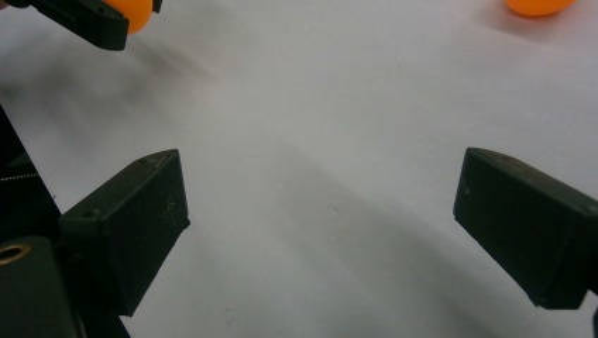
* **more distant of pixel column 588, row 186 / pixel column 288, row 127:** pixel column 288, row 127
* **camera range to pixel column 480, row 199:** 8 cm
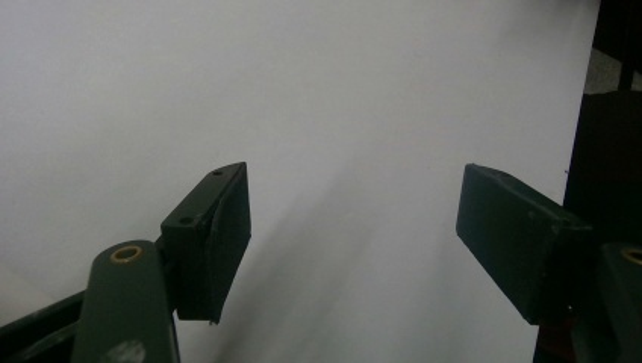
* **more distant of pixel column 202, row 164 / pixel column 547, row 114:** pixel column 547, row 114
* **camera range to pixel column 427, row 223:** 15 cm
